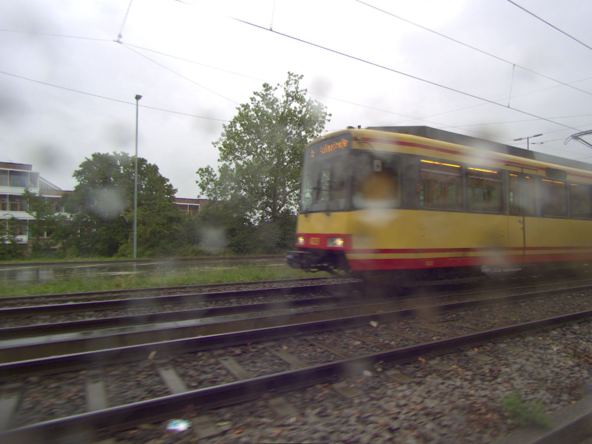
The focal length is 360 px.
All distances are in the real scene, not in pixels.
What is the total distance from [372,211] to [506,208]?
4858 millimetres

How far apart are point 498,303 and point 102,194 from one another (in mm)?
32338

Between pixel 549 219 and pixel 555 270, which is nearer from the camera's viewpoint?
pixel 549 219

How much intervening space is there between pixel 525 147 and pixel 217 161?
68.7 ft

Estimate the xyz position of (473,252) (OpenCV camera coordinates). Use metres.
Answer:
(4.40, 0.74, 9.08)

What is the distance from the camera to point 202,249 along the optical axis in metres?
25.4

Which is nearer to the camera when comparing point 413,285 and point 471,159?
point 413,285

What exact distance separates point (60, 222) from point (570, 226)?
37.9 metres

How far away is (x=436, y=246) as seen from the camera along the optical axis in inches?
328

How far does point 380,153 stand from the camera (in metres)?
7.89

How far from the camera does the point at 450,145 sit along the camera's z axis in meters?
8.73

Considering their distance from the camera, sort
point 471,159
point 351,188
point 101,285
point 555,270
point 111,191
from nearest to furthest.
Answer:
1. point 101,285
2. point 471,159
3. point 351,188
4. point 555,270
5. point 111,191

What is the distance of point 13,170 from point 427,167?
7864cm

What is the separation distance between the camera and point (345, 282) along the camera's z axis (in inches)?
373

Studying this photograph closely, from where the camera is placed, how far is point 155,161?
3725cm

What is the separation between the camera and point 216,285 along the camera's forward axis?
8948 mm

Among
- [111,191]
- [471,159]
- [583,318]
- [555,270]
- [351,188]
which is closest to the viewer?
[583,318]

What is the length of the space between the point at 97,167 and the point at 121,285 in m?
29.0

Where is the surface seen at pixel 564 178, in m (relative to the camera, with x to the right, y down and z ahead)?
(8.43, -1.31, 11.56)

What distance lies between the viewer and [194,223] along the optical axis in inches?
1050

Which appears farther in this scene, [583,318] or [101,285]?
[101,285]

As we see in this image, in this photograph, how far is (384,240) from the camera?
7.86 meters

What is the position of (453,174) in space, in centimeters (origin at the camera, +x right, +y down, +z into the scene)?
(380, -111, 887)
